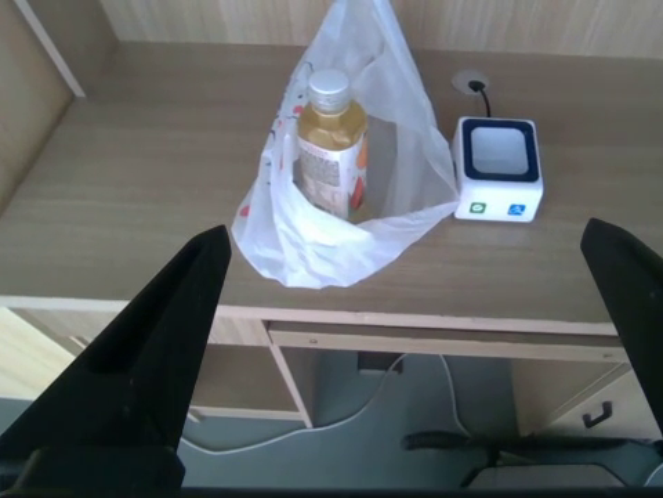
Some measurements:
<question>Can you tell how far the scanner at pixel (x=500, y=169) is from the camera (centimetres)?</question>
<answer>~48.9 cm.</answer>
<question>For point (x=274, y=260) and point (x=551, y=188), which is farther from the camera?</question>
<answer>Point (x=551, y=188).</answer>
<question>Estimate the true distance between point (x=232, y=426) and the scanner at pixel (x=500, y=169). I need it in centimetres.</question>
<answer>~86.6 cm.</answer>
